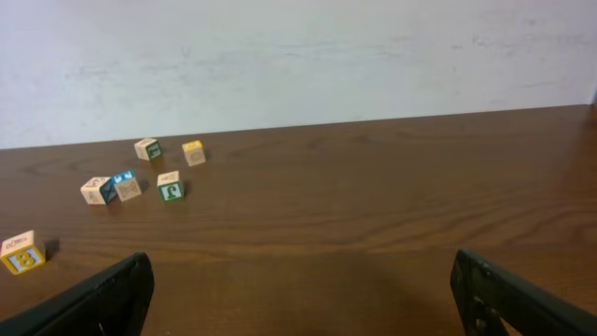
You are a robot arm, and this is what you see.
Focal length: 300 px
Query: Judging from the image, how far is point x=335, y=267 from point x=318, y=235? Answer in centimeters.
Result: 4.9
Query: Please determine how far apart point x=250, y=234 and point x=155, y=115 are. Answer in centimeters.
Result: 38.4
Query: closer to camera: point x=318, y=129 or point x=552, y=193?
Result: point x=552, y=193
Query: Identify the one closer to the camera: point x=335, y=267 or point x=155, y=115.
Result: point x=335, y=267
